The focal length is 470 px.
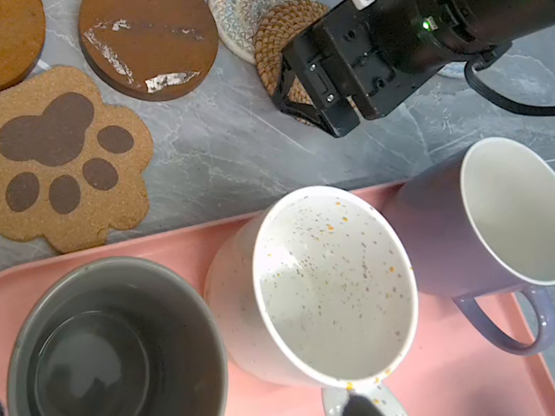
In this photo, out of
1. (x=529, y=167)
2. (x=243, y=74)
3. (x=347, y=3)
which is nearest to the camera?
(x=347, y=3)

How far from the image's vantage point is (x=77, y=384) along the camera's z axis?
0.844 ft

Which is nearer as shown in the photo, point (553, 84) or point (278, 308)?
point (278, 308)

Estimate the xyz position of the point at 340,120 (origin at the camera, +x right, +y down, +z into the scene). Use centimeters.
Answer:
(3.7, -5.4, 31.6)

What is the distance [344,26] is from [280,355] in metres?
0.177

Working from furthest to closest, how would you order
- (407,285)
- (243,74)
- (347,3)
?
1. (243,74)
2. (347,3)
3. (407,285)

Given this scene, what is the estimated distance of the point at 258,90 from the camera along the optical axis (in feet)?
1.250

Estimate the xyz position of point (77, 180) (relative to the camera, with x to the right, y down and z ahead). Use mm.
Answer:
(-131, -17, 291)

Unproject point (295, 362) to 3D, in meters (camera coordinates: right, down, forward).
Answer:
(0.005, 0.063, 0.225)

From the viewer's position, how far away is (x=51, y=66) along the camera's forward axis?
12.11 inches

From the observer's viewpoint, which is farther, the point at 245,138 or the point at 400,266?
the point at 245,138

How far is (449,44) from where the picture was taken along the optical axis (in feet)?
0.864

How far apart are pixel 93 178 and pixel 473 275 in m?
0.245

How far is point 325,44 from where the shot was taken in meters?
0.287

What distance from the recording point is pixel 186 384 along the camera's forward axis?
0.225 m

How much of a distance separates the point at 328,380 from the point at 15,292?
0.579ft

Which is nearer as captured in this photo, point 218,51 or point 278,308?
point 278,308

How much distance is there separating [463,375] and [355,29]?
241 millimetres

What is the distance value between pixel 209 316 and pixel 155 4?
10.03 inches

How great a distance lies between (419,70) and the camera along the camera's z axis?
29.8 cm

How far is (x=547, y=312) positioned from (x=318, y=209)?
6.02 inches

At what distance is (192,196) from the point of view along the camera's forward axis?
13.03 inches

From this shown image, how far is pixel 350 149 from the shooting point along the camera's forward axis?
404 mm
